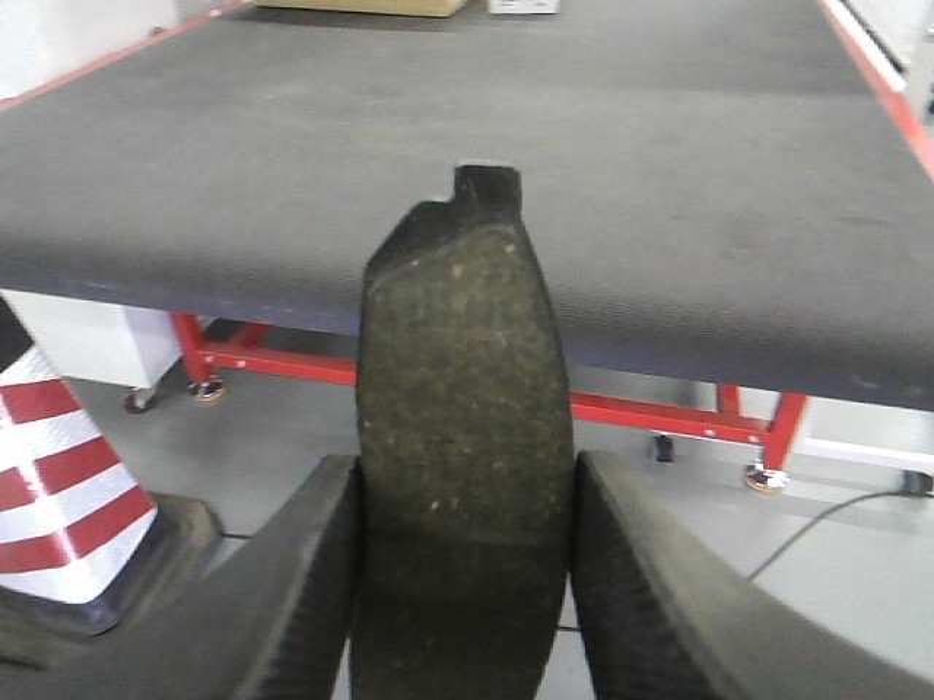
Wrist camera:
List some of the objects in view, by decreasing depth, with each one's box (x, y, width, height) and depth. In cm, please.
1. white box: [1, 290, 180, 98]; 153.0 cm
2. red and white striped object: [0, 346, 156, 258]; 112.1 cm

